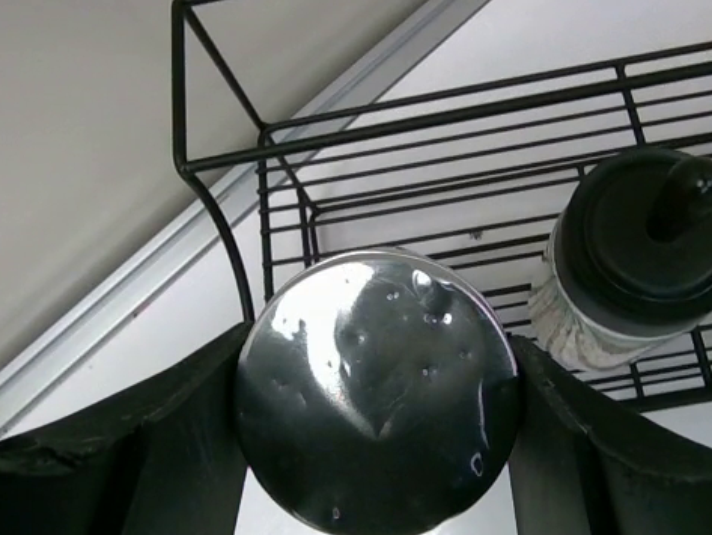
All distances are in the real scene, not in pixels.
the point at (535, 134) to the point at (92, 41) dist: 0.321 meters
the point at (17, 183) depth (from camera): 0.387 meters
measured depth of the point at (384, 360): 0.117 meters
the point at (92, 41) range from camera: 0.349 meters
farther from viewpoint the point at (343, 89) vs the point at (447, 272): the point at (343, 89)
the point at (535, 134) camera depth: 0.473 meters
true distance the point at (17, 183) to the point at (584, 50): 0.438 meters
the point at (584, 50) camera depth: 0.488 meters
